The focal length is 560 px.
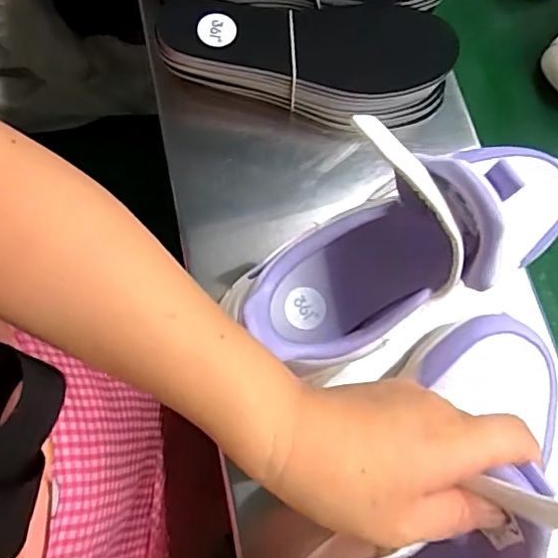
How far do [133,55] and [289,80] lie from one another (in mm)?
764

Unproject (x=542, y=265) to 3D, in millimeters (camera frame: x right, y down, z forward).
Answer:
(203, -13, 435)

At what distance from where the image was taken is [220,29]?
37.2cm

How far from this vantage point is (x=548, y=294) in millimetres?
433

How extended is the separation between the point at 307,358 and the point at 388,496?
86mm

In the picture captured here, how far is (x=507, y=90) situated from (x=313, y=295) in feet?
0.908

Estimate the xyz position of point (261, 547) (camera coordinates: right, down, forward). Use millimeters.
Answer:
(-13, 212, 504)

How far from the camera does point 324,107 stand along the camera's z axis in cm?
39.2

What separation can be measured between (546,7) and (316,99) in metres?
0.262

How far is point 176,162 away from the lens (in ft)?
1.328

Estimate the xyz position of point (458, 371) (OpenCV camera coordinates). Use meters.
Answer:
(0.104, 0.050, 0.337)

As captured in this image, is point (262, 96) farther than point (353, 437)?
Yes

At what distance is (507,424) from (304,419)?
8.8cm

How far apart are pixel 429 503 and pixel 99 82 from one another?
1.012m

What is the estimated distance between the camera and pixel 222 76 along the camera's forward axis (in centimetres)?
38.7

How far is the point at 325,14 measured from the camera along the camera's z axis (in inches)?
15.19

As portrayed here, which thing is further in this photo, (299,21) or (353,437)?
(299,21)

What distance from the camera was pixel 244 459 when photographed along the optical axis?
249mm

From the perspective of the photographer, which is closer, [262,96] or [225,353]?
[225,353]

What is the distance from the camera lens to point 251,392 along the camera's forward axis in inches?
9.78

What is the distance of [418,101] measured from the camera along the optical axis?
1.285 ft
